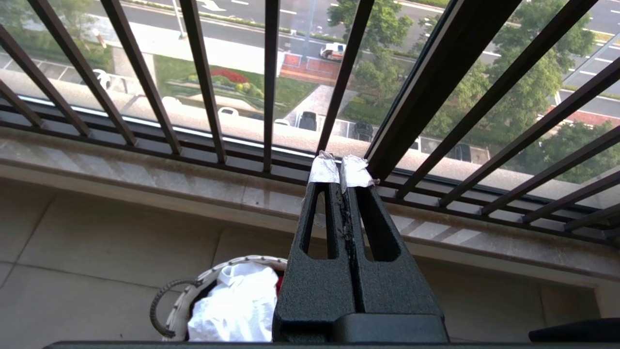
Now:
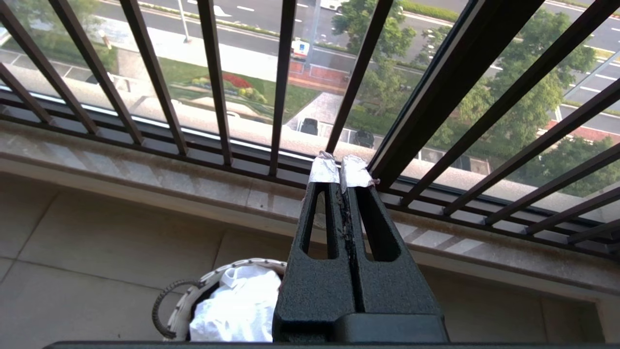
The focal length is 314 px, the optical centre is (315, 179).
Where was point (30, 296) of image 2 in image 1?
[31, 299]
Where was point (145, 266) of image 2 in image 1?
[144, 266]
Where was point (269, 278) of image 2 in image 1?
[266, 275]
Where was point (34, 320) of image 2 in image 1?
[36, 322]
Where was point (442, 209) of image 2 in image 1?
[438, 200]
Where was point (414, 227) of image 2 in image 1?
[411, 219]
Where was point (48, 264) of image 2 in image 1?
[48, 267]
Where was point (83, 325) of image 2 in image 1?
[84, 325]
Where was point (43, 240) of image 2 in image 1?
[41, 243]
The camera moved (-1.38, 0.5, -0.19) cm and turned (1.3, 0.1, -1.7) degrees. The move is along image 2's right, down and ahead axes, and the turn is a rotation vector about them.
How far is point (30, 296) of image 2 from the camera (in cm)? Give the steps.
Same point in image 1: (31, 299)
Lens distortion: too large to triangulate
Depth by eye ≈ 78.4 cm
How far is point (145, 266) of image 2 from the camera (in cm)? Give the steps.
Same point in image 1: (144, 266)
Lens distortion: small
Without the rotation = (144, 266) rotated by (-1.3, -0.1, 1.7) degrees = (140, 269)
Parallax in x = 140 − 145 = -5 px, too small to triangulate
Depth by eye ≈ 84.3 cm
